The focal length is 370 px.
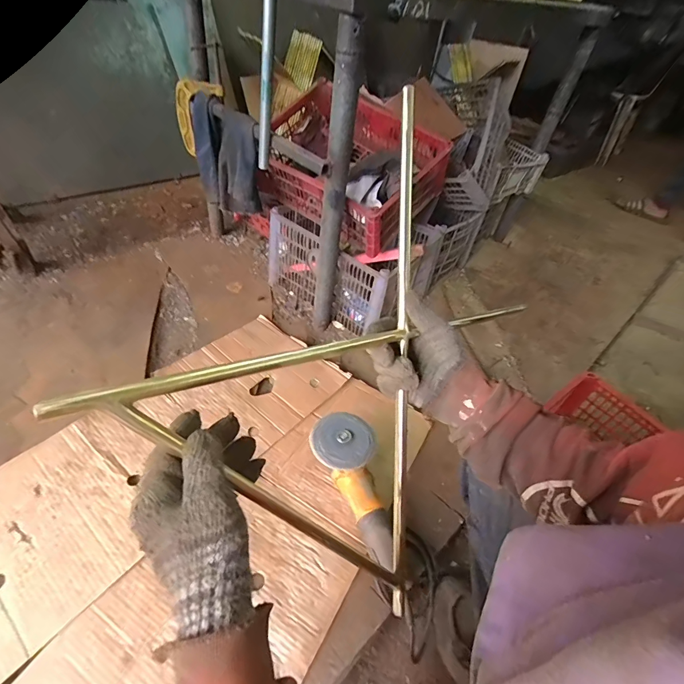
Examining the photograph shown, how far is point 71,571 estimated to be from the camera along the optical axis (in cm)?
58.9

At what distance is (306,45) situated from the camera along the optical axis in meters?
1.647

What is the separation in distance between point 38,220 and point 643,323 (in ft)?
6.515

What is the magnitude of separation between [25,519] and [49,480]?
6.8 cm

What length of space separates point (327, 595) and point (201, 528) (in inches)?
17.53

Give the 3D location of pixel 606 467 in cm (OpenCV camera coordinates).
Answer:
(26.2, 12.4, 36.5)

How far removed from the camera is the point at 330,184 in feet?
2.454

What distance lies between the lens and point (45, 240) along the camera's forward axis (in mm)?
1151

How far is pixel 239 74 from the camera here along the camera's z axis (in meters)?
1.641

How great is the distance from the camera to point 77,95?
125.8 centimetres

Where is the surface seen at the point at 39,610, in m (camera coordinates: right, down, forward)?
(-0.446, 0.396, 0.552)

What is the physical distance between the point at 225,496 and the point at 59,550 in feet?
1.769

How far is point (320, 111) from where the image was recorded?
96.4 cm

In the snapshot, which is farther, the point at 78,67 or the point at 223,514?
the point at 78,67

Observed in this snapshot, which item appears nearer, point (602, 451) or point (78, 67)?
point (602, 451)

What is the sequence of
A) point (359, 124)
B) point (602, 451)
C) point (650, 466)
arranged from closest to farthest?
point (650, 466), point (602, 451), point (359, 124)

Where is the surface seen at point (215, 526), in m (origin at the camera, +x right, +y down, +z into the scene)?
(-0.090, 0.131, 0.265)

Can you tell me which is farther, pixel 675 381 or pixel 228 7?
pixel 228 7

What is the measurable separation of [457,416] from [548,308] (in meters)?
0.938

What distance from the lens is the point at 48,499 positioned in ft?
2.158

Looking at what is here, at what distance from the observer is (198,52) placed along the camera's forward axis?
34.90 inches

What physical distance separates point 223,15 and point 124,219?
96.1cm

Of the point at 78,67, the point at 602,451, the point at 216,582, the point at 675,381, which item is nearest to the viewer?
the point at 216,582
